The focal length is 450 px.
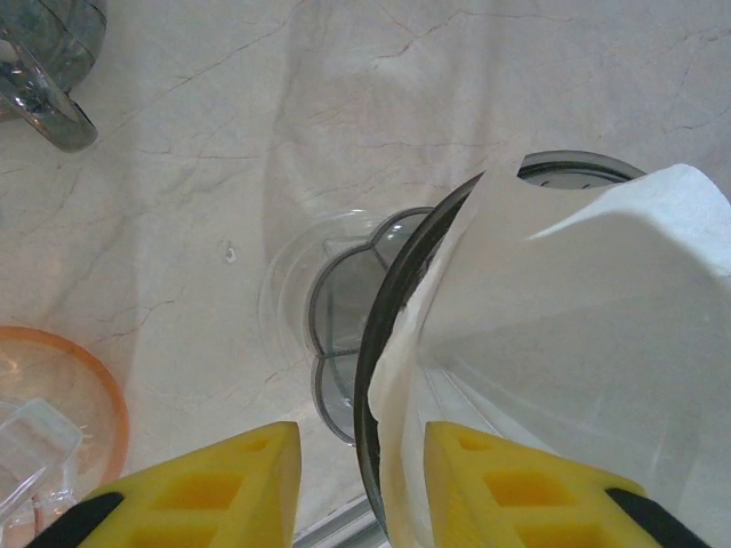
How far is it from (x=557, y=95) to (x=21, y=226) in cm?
32.5

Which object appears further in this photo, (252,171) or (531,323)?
(252,171)

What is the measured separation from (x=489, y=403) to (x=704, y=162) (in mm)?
337

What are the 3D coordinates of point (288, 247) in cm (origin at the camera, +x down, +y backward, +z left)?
(-1.6, -24.9, 3.9)

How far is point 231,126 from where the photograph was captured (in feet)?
0.774

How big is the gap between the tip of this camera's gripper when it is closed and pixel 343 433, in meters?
0.067

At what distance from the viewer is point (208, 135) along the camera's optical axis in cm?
23.2

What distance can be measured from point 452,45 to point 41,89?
0.224m

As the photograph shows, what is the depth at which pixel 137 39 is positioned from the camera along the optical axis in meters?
0.220

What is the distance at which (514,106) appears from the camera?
0.293 metres

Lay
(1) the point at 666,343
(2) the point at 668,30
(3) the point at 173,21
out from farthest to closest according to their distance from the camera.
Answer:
(2) the point at 668,30 → (3) the point at 173,21 → (1) the point at 666,343

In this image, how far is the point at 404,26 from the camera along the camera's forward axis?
26.5 centimetres

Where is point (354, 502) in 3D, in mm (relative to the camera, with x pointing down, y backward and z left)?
(136, -268, 3)

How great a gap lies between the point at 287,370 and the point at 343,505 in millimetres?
90

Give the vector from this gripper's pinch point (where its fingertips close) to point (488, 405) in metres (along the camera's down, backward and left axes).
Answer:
(0.008, -0.056, -0.042)

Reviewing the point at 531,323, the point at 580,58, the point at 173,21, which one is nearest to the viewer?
the point at 531,323

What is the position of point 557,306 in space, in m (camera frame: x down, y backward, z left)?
(0.009, -0.134, -0.060)

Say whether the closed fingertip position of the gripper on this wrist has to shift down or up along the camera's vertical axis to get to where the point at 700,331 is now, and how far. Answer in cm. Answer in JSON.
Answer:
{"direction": "up", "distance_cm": 2.1}

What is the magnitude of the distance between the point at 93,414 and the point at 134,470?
3.6cm

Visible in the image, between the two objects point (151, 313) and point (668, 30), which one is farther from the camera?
point (668, 30)

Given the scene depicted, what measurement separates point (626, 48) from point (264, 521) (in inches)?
15.27

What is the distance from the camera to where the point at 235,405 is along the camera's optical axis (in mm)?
243

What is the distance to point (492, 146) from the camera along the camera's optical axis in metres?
0.289

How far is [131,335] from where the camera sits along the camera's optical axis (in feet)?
0.737

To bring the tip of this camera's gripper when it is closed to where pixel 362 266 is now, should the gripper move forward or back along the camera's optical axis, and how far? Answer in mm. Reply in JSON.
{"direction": "forward", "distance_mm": 64}

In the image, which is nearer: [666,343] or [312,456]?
[666,343]

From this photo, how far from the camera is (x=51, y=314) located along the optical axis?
0.698ft
